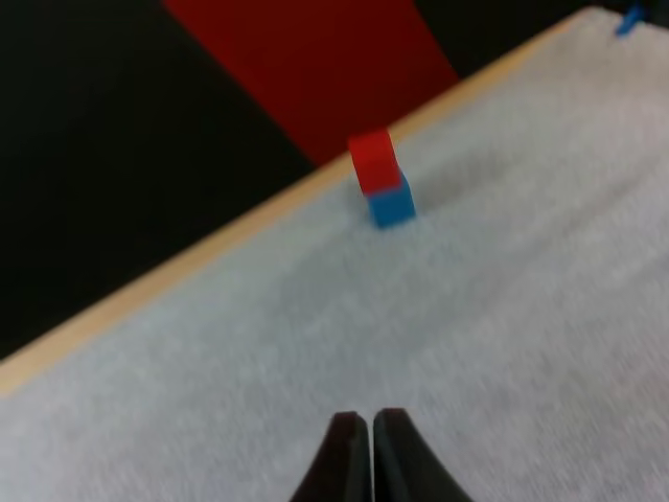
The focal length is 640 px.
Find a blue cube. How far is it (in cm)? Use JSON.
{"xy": [391, 206], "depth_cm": 59.3}
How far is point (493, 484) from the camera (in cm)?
41.4
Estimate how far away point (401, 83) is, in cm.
106.6
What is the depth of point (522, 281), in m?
0.523
